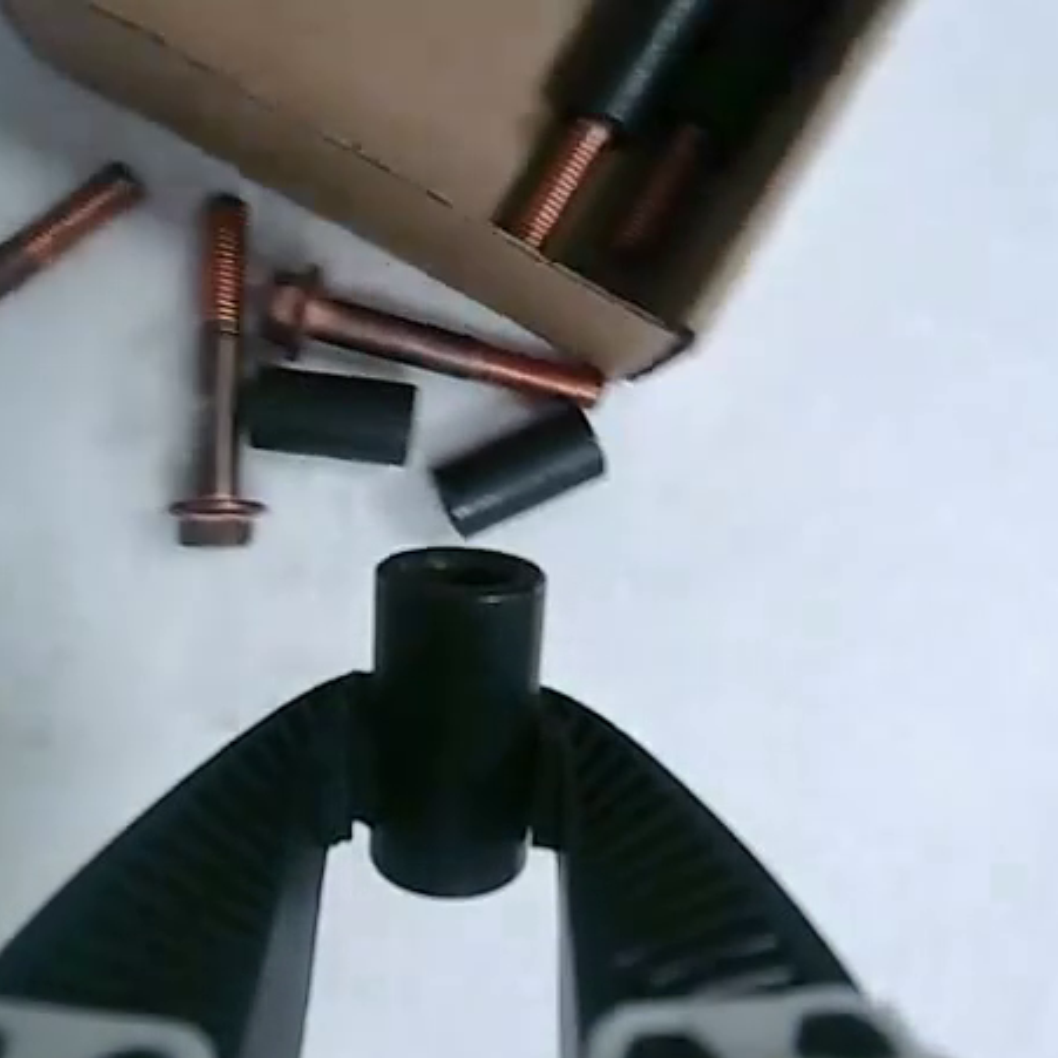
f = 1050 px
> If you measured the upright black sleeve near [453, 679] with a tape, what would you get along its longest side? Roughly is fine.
43 mm
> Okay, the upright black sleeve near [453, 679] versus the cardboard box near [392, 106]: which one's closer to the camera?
The upright black sleeve
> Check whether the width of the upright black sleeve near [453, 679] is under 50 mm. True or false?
True
